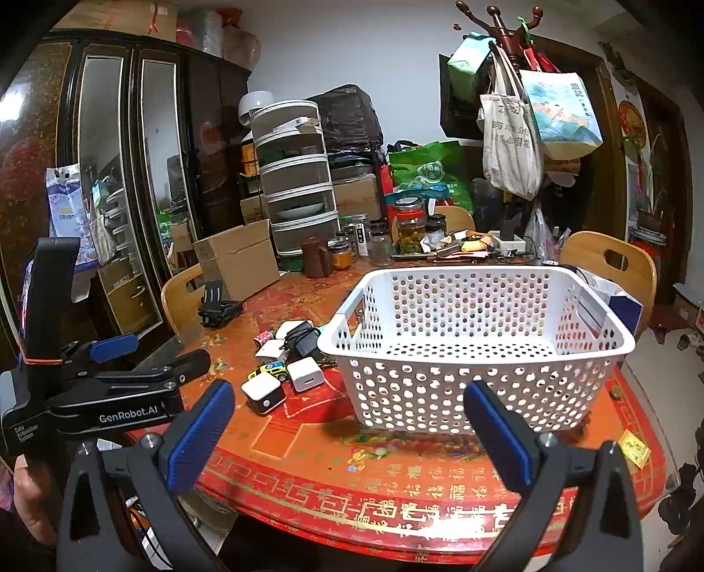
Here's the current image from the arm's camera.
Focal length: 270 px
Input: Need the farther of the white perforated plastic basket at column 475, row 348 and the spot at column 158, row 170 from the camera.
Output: The spot at column 158, row 170
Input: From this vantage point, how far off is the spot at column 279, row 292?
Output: About 77.6 cm
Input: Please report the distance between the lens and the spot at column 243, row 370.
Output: About 45.0 cm
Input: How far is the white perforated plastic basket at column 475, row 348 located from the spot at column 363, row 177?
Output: About 105.1 cm
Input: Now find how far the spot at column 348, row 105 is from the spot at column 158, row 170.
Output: About 96.2 cm
